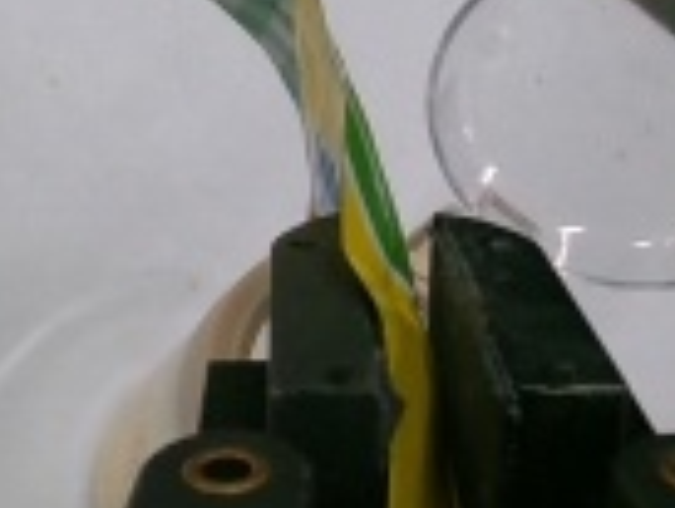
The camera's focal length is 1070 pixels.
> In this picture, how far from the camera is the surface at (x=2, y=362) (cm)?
29.2
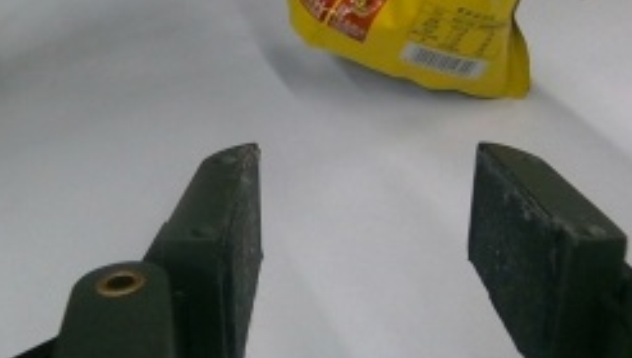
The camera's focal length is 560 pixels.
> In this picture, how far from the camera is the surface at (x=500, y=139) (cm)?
22.9
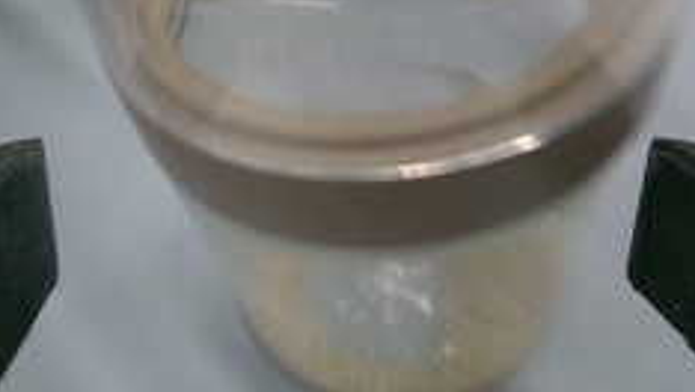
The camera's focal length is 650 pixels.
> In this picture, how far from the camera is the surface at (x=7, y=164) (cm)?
7.8
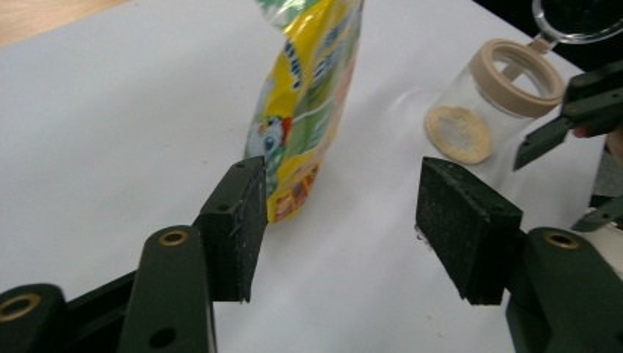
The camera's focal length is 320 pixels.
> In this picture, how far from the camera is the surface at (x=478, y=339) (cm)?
24.7
